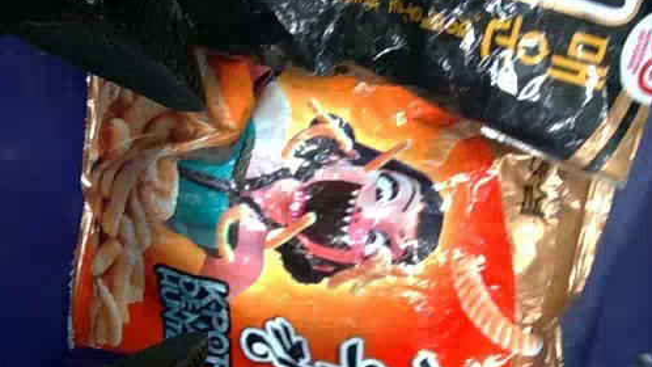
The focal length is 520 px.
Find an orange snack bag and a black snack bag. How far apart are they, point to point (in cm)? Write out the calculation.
Orange snack bag: pixel (377, 268), depth ≈ 18.4 cm
Black snack bag: pixel (508, 13), depth ≈ 14.6 cm
Offset across the image ≈ 8.5 cm
Depth offset = 18.4 - 14.6 = 3.8 cm
Distance = sqrt(offset across the image^2 + depth offset^2) = sqrt(8.5^2 + 3.8^2) = 9.3 cm
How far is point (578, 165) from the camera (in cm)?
16.1
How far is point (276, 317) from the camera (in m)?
0.20
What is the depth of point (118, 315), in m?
0.22
